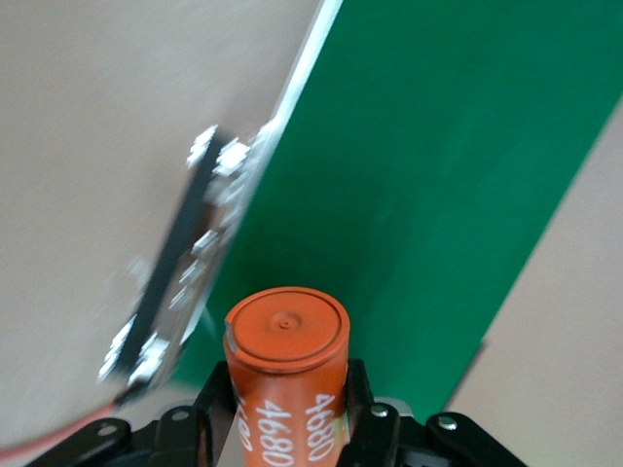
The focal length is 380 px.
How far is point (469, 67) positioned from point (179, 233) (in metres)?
0.152

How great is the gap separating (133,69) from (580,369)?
415mm

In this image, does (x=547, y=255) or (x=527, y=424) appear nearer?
(x=547, y=255)

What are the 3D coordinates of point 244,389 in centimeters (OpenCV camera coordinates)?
(-2.4, 5.2, 12.9)

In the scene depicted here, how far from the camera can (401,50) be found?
6.24 inches

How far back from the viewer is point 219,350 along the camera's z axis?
7.09 inches

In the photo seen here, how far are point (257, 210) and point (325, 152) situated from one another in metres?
0.039

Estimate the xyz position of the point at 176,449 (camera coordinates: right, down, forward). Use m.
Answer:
(-0.034, 0.052, 0.092)

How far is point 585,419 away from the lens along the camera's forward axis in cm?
35.3

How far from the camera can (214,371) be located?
0.149 metres

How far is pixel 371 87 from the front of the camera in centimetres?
16.0

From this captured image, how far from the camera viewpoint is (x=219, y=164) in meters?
0.183

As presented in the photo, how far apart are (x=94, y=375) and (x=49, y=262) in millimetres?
78

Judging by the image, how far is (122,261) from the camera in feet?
0.735

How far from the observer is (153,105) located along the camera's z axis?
206 mm

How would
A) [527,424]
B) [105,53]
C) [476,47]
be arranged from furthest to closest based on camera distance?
[527,424]
[105,53]
[476,47]

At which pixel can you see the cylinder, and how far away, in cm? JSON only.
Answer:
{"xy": [283, 375], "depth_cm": 12.0}

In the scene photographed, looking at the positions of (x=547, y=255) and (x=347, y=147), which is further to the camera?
(x=547, y=255)
